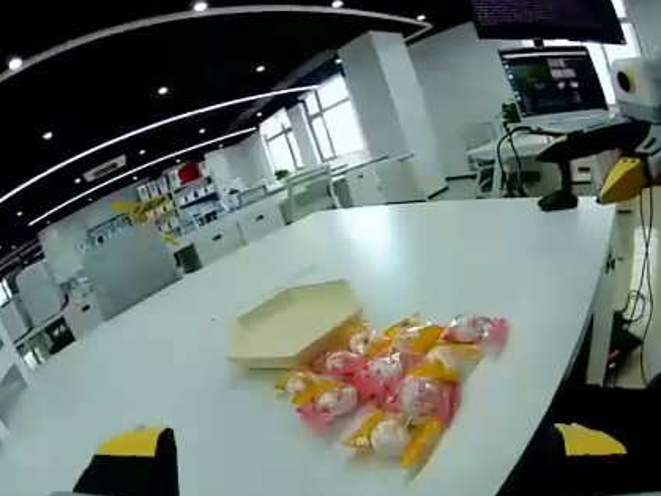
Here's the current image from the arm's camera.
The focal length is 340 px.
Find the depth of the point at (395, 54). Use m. Approximately 3.95 metres
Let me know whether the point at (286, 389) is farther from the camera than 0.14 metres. Yep
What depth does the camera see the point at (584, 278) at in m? Approximately 0.34 metres
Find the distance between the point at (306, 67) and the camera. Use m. Approximately 4.81 metres
